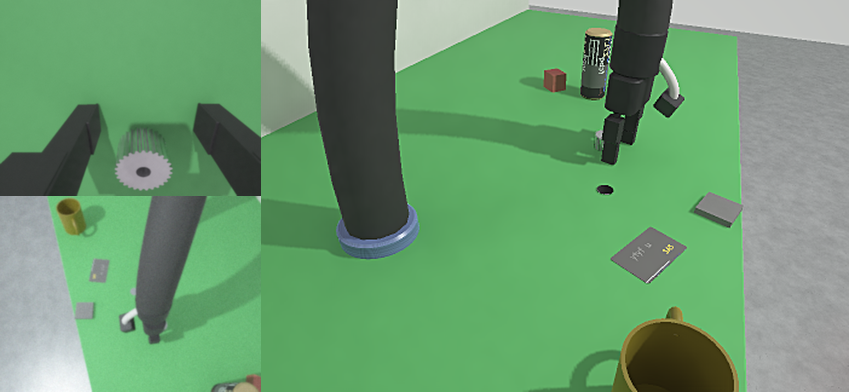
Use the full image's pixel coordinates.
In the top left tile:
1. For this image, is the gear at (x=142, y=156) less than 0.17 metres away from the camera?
Yep
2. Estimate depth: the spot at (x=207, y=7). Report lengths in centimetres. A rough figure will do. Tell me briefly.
Seen from the camera, the spot at (x=207, y=7) lies at a depth of 8 centimetres.
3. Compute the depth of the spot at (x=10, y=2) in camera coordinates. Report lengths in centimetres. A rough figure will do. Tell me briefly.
Seen from the camera, the spot at (x=10, y=2) lies at a depth of 8 centimetres.
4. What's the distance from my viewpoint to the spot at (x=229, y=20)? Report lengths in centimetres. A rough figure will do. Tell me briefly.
The spot at (x=229, y=20) appears at a camera distance of 8 centimetres.
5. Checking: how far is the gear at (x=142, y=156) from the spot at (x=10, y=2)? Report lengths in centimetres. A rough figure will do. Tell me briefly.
The spot at (x=10, y=2) lies at a distance from the gear at (x=142, y=156) of about 11 centimetres.
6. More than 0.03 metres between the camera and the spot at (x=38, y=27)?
Yep
